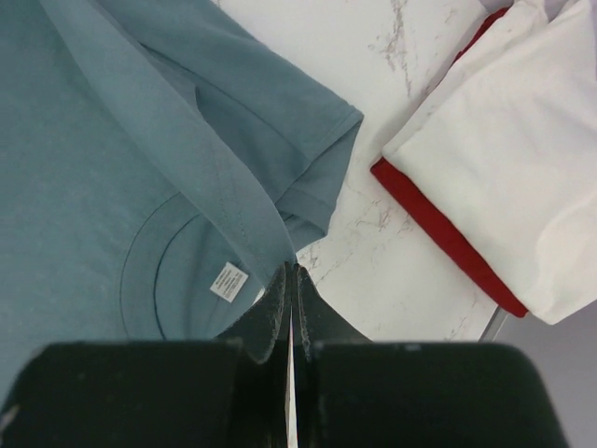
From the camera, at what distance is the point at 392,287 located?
0.346 m

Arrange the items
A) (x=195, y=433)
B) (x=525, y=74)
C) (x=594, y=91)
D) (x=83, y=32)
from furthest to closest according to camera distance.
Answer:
1. (x=594, y=91)
2. (x=525, y=74)
3. (x=83, y=32)
4. (x=195, y=433)

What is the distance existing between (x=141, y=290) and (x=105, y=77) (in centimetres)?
14.7

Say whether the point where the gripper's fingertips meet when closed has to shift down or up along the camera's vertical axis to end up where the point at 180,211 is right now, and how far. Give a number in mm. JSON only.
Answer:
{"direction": "up", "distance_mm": 31}

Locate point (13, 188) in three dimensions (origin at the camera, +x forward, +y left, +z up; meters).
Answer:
(0.239, 0.188, 0.024)

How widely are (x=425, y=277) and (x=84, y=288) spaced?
29.6cm

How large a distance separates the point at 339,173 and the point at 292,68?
9.1 centimetres

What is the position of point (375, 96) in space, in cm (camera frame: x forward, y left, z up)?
(32.8, -7.1, 11.6)

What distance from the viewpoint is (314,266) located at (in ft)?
1.039

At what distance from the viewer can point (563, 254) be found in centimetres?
32.5

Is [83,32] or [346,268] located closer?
[83,32]

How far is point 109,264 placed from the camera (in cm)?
26.2

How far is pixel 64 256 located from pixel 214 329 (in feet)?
0.394

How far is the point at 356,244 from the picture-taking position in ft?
1.082

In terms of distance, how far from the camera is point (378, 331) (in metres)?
0.343

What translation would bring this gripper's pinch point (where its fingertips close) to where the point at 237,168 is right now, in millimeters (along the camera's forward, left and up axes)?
(35, 28, 49)

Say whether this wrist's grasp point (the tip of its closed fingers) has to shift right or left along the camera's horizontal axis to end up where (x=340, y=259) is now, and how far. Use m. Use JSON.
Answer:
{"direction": "right", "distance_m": 0.040}

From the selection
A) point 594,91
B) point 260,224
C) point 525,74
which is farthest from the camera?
point 594,91

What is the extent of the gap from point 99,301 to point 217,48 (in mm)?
204

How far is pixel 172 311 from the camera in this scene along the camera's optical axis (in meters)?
0.278

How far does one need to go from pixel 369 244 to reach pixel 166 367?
0.312 m

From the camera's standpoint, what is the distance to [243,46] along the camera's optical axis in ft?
0.885

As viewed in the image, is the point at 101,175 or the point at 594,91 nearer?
the point at 101,175

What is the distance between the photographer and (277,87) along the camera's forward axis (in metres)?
0.284

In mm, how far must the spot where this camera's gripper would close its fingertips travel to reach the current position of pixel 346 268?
185

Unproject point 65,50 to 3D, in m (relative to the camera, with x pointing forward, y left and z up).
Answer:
(0.244, 0.156, 0.118)

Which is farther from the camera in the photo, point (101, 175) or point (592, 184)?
point (592, 184)
